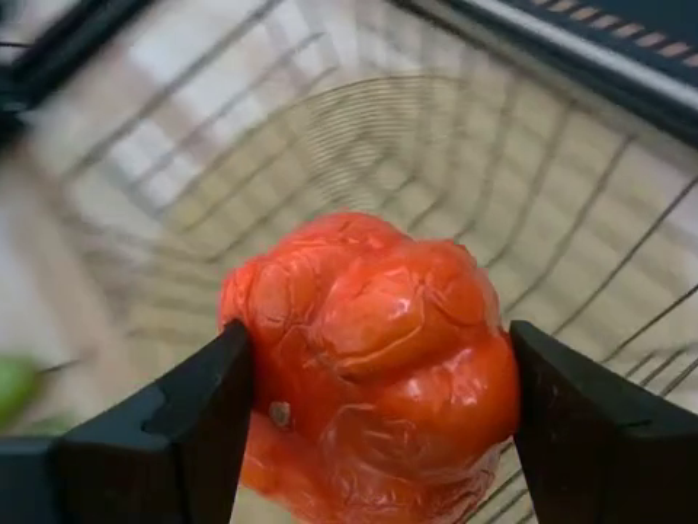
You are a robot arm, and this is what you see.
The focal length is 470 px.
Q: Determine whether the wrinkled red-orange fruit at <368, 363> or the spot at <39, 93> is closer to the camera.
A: the wrinkled red-orange fruit at <368, 363>
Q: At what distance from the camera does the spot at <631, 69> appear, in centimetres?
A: 32.2 centimetres, roughly.
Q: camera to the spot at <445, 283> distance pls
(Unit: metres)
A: Close to 0.089 metres.
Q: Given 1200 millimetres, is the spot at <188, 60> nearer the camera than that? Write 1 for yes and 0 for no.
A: 1
